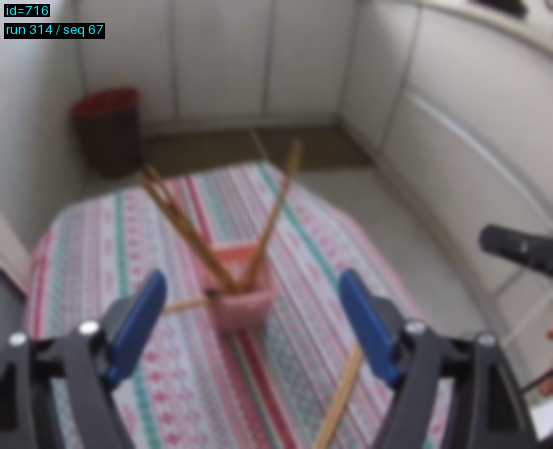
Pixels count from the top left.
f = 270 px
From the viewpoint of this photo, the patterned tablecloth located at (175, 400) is 25.8 cm away.
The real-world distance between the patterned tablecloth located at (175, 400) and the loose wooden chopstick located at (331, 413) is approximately 18.7 cm.
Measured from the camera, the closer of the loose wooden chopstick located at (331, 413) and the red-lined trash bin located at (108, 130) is the loose wooden chopstick.
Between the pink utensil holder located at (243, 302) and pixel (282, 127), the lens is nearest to the pink utensil holder located at (243, 302).
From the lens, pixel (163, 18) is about 72.7 cm away.
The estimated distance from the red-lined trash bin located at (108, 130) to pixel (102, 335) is 91.7 cm.
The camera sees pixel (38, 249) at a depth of 35.4 cm.
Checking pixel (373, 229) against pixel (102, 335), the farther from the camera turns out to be pixel (373, 229).
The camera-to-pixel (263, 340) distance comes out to 33.4 cm.
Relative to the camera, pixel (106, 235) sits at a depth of 40.8 cm.
